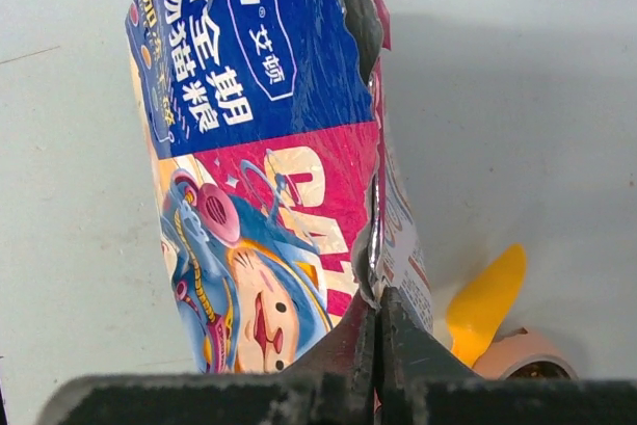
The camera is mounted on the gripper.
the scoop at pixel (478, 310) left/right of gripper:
right
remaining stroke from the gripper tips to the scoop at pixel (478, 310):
14.7 cm
